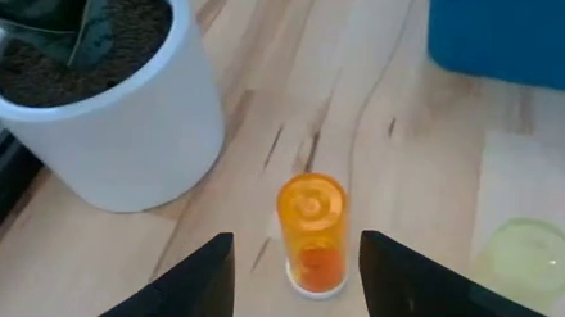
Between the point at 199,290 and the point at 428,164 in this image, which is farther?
the point at 428,164

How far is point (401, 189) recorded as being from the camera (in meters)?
0.20

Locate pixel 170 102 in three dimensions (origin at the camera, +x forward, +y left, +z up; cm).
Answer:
(17.2, 4.7, 2.3)

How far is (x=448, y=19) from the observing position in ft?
0.68

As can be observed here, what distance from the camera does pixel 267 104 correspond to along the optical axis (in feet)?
0.78

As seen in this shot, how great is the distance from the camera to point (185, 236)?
0.20 m

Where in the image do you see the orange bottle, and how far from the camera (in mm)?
(313, 232), 133 mm

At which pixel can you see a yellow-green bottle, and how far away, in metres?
(528,259), 0.174 metres

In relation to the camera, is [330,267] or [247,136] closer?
[330,267]

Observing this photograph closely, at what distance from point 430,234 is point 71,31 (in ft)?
0.55

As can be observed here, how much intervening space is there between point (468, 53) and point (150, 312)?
8.25 inches

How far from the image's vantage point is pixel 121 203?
200mm

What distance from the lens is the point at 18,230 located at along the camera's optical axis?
0.688 feet

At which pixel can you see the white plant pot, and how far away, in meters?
[100,105], 0.150 meters

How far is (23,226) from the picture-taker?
0.690 ft

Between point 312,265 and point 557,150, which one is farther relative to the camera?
point 557,150

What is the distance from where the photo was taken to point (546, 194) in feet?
0.62

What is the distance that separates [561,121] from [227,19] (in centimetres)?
20.5

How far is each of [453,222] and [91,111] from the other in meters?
0.16

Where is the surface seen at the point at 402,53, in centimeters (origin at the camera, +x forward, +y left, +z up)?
(24.9, -7.0, 6.1)
